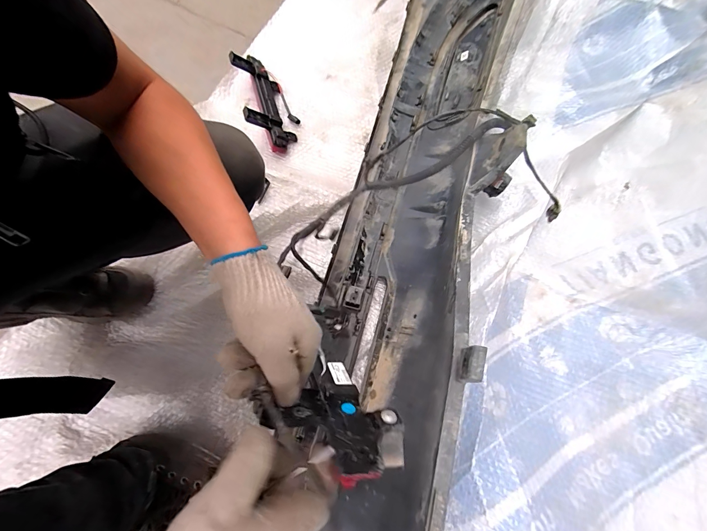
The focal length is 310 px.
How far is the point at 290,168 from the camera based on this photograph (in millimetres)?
666

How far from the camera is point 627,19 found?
0.759 meters

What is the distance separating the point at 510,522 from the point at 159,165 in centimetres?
60.4

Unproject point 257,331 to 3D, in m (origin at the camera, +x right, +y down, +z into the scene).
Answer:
(-0.074, 0.051, 0.243)

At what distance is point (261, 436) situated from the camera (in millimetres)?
210

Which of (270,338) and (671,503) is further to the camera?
(671,503)

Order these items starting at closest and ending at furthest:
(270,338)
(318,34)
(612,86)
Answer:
(270,338)
(612,86)
(318,34)

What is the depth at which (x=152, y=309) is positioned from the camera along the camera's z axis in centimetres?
56.5

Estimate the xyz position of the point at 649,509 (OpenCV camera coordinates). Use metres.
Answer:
(0.435, 0.358, 0.460)

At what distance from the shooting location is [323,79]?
2.615ft

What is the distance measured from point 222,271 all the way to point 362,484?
38.1 cm

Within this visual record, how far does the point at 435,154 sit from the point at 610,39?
1.904 ft

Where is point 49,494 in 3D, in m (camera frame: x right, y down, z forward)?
(-0.260, 0.195, 0.267)

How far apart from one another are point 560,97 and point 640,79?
0.211 meters

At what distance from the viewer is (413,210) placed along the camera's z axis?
625 millimetres

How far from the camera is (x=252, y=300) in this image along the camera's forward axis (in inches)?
9.79

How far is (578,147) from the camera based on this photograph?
0.645 m

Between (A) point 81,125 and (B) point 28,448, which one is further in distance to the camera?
(B) point 28,448

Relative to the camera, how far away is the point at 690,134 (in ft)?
2.342

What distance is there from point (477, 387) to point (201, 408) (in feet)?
1.415

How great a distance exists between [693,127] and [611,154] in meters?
0.232

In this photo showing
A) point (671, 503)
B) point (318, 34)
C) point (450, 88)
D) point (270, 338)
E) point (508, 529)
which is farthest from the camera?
point (318, 34)

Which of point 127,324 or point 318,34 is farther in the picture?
point 318,34
